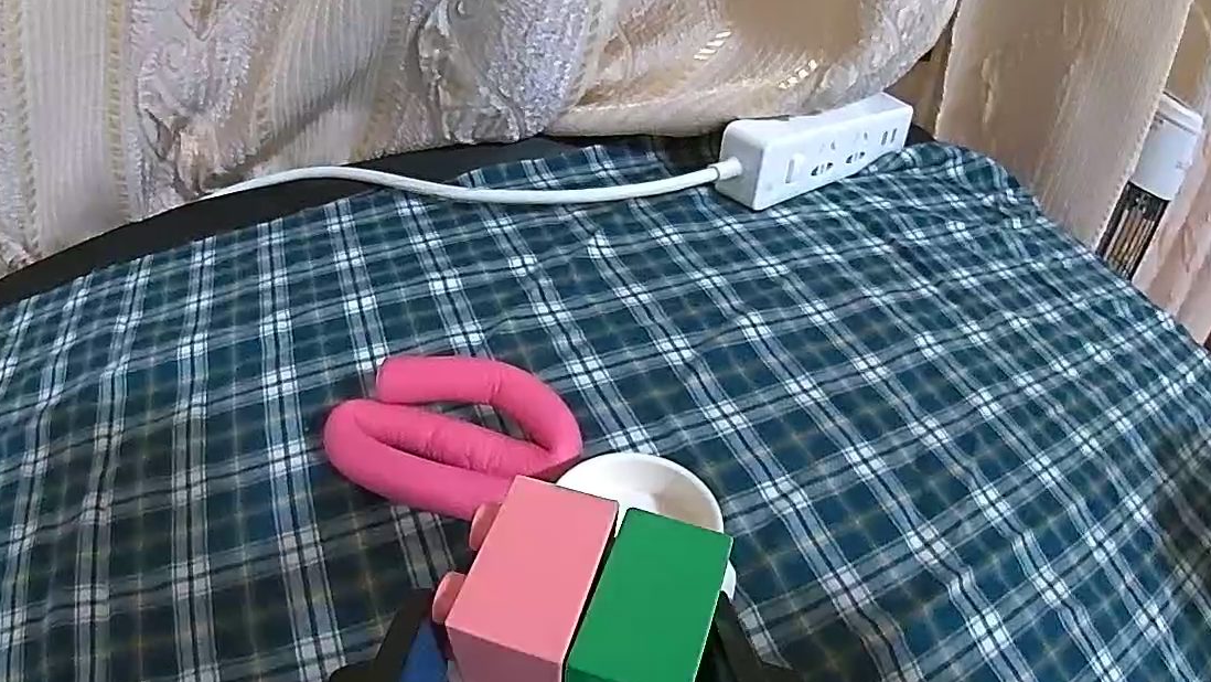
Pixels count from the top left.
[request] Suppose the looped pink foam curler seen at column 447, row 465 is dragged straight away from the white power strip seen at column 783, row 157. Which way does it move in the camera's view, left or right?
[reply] left
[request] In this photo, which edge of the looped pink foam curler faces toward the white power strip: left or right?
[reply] right
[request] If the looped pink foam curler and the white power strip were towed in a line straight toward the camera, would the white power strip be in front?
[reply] no
